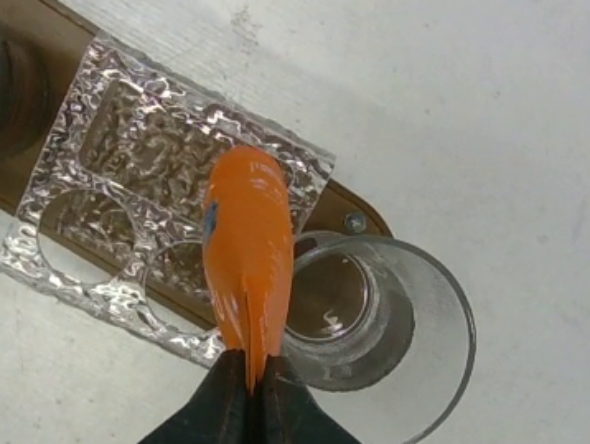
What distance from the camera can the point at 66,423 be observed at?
1.168 ft

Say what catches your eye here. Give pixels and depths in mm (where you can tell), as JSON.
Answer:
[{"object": "toothpaste", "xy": [249, 248], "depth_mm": 155}, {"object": "clear glass", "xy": [384, 329]}, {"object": "holder", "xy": [112, 164], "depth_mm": 244}, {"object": "tray", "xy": [51, 56], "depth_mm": 312}]

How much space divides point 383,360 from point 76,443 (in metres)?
0.191

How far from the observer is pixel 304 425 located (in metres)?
0.096

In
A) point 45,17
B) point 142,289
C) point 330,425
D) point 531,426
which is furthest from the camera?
point 531,426

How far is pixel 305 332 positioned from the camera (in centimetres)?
33.7

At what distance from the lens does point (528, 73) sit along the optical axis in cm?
36.9

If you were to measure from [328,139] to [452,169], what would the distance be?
71mm

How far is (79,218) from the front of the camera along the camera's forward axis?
24.5 cm

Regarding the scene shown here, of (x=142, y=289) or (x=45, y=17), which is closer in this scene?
(x=142, y=289)

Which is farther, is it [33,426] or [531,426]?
[531,426]

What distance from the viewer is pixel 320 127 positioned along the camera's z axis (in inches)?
14.08

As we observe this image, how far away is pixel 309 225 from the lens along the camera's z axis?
13.12 inches

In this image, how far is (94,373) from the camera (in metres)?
0.355

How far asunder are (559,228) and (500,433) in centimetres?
12.7

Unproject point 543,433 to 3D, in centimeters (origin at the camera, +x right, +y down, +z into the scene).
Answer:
(15.1, 12.9, 39.1)

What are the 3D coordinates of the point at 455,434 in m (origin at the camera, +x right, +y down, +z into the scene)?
(0.097, 0.128, 0.385)

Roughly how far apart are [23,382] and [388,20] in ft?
0.920
